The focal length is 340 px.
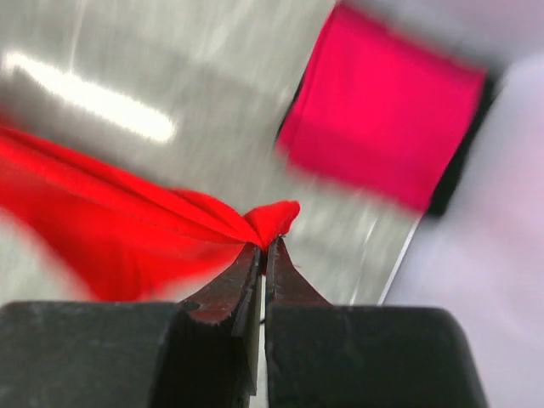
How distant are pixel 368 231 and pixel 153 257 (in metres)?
0.306

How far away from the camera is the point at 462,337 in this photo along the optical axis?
0.032 m

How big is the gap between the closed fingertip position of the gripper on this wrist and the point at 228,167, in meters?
0.327

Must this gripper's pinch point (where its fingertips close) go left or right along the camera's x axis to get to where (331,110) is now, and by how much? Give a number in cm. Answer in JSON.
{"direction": "right", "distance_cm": 7.4}

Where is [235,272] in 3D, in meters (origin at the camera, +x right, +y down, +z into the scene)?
(-0.013, 0.021, 0.100)

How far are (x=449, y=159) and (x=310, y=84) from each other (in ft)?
0.734

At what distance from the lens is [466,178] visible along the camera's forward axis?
1.636 feet

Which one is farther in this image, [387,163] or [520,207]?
[387,163]

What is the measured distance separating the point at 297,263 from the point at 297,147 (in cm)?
16.8

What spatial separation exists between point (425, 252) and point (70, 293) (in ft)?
1.666

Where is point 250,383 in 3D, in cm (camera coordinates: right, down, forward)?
(-0.6, 4.1, 7.5)

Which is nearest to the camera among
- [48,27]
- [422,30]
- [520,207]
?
[520,207]

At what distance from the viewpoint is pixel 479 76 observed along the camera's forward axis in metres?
0.482

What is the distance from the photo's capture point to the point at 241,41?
0.457 m

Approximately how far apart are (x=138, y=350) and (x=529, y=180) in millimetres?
473

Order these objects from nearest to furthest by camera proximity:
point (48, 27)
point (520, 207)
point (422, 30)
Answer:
1. point (520, 207)
2. point (48, 27)
3. point (422, 30)

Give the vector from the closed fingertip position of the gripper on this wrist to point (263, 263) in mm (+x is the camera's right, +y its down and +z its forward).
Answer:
(0, 3, -33)

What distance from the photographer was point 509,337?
33.2 cm

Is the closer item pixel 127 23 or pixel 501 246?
pixel 501 246

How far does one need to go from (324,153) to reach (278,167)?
0.239 ft

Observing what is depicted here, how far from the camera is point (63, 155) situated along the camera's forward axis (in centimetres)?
41.4

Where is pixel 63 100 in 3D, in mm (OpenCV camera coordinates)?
(-278, -132, 427)

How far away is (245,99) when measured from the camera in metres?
0.462

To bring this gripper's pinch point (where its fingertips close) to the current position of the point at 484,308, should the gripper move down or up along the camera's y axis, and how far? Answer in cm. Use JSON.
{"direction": "down", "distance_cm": 10.2}

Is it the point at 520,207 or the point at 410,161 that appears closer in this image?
the point at 520,207

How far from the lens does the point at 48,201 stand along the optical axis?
1.366 feet

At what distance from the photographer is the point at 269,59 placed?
46.4 cm
